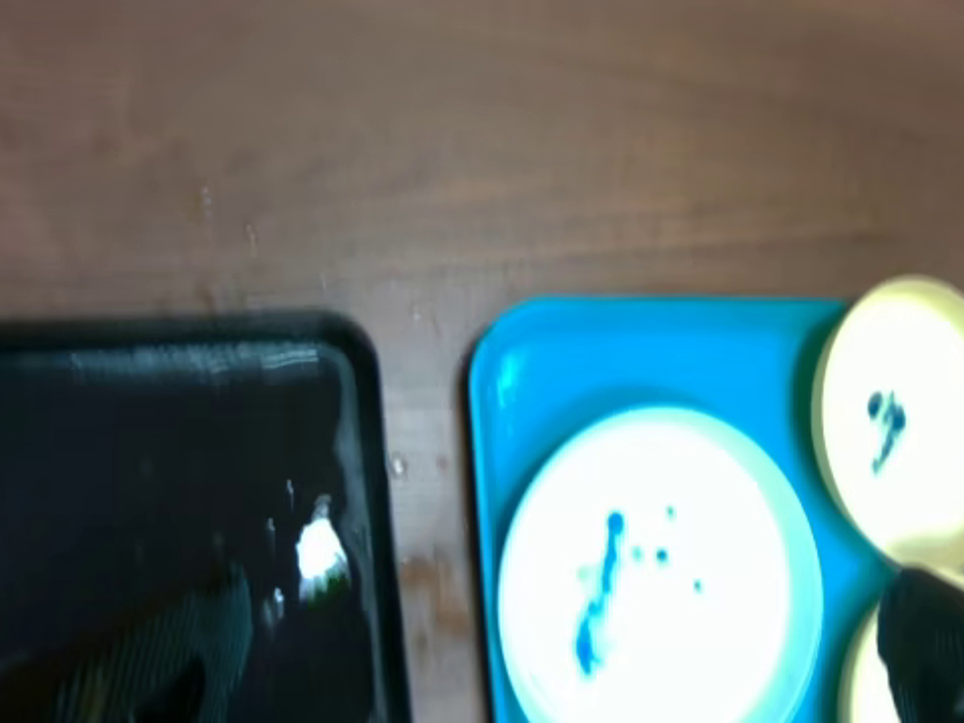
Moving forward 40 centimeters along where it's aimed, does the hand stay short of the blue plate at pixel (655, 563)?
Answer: No
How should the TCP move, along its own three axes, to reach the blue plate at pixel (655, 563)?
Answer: 4.7 centimeters to the right, 17.6 centimeters down, 19.4 centimeters forward
